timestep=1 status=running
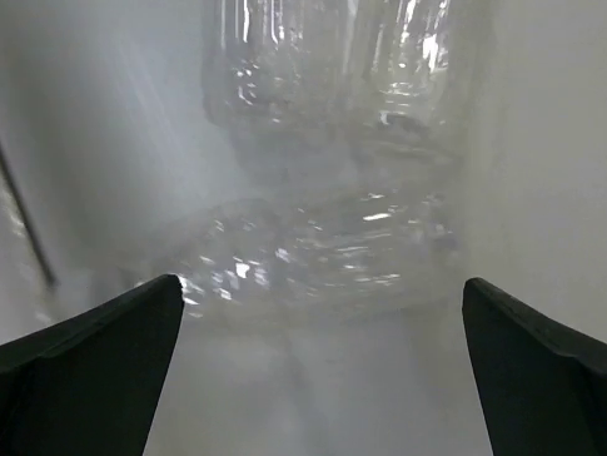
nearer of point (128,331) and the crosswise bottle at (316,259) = point (128,331)
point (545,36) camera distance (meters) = 0.246
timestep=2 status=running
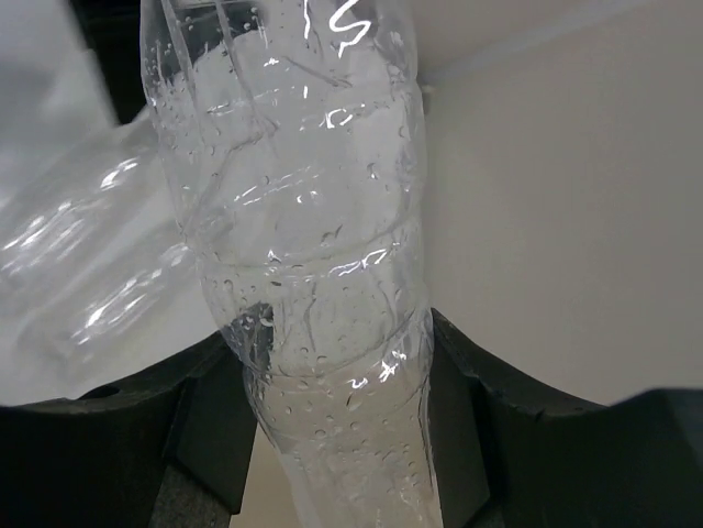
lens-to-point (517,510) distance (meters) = 0.063
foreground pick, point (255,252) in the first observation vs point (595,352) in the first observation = point (595,352) in the first observation
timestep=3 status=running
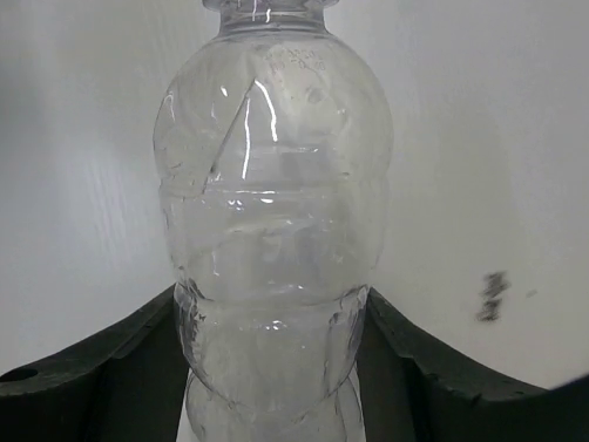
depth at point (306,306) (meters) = 0.128
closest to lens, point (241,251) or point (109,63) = point (241,251)
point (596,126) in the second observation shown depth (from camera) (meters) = 0.682
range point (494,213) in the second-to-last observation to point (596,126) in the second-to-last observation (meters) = 0.205
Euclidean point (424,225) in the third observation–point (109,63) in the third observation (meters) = 0.208
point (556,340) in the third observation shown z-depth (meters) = 0.261
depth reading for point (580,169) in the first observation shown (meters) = 0.247
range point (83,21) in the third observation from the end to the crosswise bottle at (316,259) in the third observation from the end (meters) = 0.193
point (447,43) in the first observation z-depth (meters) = 0.255
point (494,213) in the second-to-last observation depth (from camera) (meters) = 0.742
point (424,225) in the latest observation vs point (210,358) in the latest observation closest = point (210,358) in the latest observation
